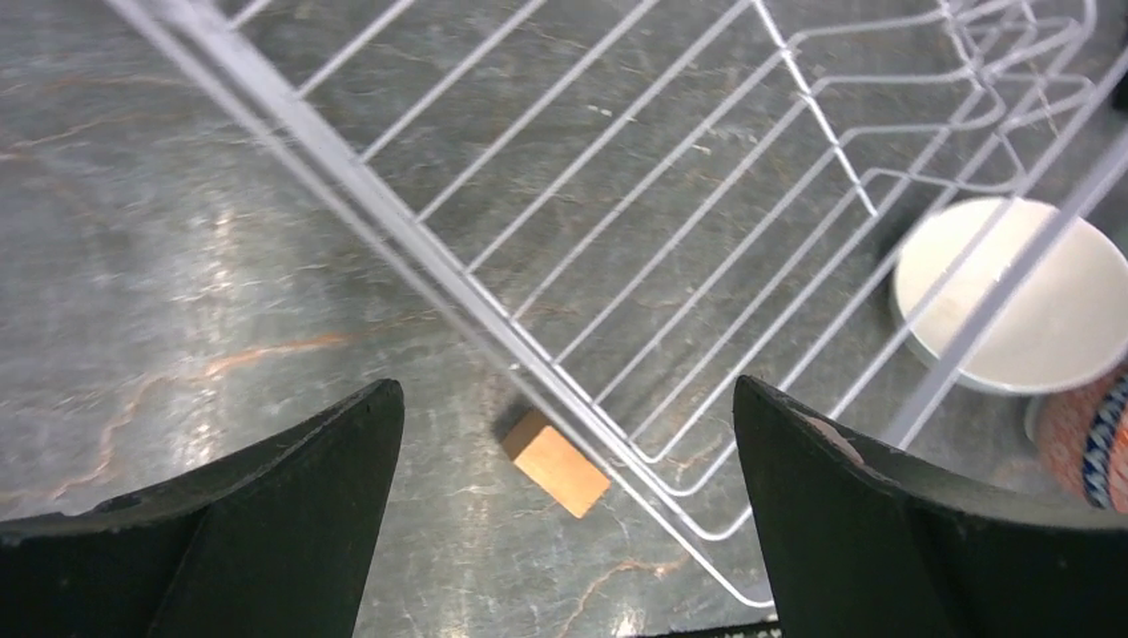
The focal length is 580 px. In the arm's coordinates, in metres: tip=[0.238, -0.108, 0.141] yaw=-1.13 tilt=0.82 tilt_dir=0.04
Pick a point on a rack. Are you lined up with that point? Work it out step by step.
Rack: at (745, 133)
Going straight down, the gripper lands at: (460, 324)
Offset right in the image ≈ 0.158 m
Offset up in the image ≈ 0.096 m
Image right, in the arm's axes = (cos(yaw), sin(yaw)) = (cos(-1.13), sin(-1.13)) = (0.427, -0.904)
Image up, in the arm's axes = (-sin(yaw), cos(yaw)) = (0.904, 0.427)
Move = offset right * image right + offset up * image up = 0.158 * (0.427, -0.904) + 0.096 * (0.904, 0.427) = (0.154, -0.102) m
New position = tip + move = (0.238, -0.108) + (0.154, -0.102) = (0.392, -0.210) m
Distance to move = sqrt(0.154^2 + (-0.102)^2) = 0.185 m
Lined up (within 0.02 m)? 0.185 >= 0.02, so no
